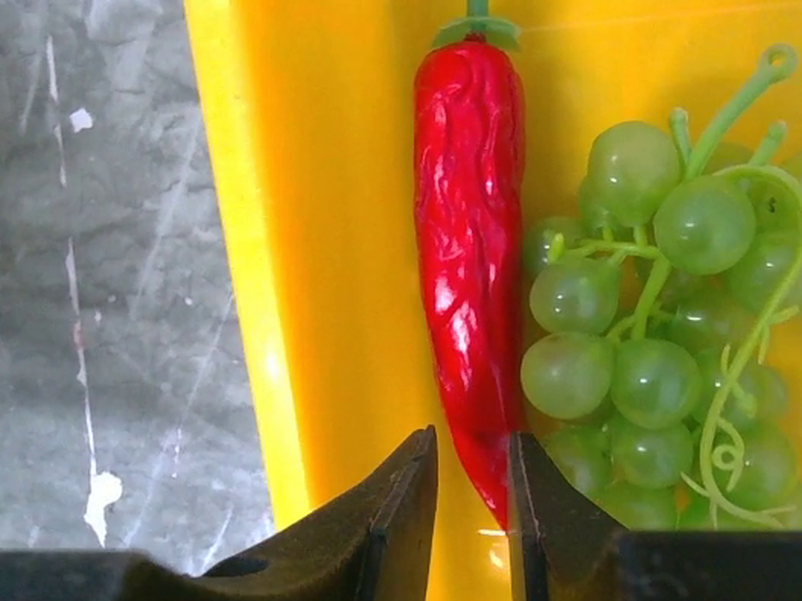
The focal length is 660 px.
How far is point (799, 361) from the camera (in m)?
0.16
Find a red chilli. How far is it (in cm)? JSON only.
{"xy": [466, 79], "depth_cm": 13.8}
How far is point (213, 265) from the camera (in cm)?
19.8
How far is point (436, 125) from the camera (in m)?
0.14
